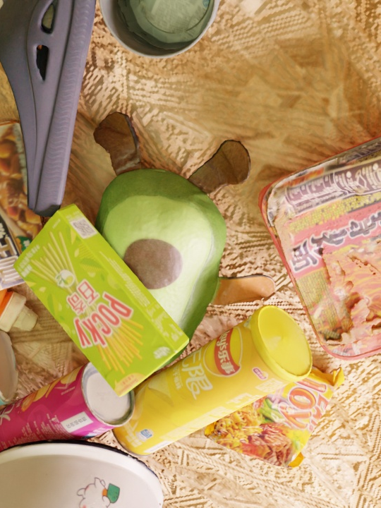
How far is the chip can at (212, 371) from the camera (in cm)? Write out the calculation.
Opposite edges: (113, 432), (306, 338)
Actual size across the line of sight ≈ 20.7 cm
Size in the image = √((306 − 113)² + (432 − 338)²) = 215 px
Focal length ≈ 650 px
Distance = focal length × actual size / size in the image = 650 × 20.7 / 215 = 62.6 cm
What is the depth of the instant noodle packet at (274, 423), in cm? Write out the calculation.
Opposite edges: (212, 440), (342, 369)
Actual size across the line of sight ≈ 15.1 cm
Size in the image = √((342 − 212)² + (440 − 369)²) = 148 px
Distance = focal length × actual size / size in the image = 650 × 15.1 / 148 = 66.3 cm
